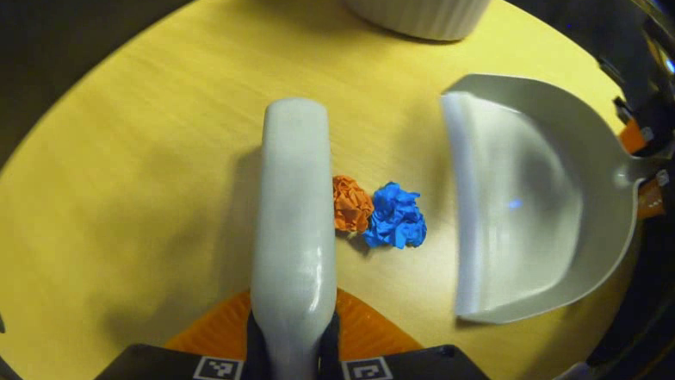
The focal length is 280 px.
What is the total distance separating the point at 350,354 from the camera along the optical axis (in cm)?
8.6

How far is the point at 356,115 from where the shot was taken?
203 mm

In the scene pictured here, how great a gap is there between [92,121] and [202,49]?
0.432ft

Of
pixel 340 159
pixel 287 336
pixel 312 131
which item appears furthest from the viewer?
pixel 340 159

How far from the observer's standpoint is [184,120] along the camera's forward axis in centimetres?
18.0

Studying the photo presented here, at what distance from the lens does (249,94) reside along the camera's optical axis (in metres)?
0.195

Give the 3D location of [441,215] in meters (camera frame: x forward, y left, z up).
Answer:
(0.190, -0.076, -0.022)

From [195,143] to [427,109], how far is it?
7.38 inches

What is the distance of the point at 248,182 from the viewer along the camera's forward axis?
0.174 metres

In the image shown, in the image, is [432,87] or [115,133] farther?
[432,87]

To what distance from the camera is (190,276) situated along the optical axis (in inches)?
5.89

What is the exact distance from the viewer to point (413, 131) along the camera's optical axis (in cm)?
20.7

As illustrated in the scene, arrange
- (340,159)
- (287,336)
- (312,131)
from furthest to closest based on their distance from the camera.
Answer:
(340,159) > (312,131) > (287,336)

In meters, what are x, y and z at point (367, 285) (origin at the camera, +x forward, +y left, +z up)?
(0.168, -0.021, -0.070)

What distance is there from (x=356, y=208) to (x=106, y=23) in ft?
1.059

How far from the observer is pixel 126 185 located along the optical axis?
6.18 inches

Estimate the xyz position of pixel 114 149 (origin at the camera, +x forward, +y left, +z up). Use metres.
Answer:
(0.162, 0.174, 0.033)

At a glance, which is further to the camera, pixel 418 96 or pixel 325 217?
pixel 418 96

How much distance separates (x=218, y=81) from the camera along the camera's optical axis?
0.639 feet

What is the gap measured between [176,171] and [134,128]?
6.3 centimetres

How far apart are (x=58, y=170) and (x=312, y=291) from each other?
0.241m

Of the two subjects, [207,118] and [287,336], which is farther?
[207,118]

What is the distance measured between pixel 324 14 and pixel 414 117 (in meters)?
0.166
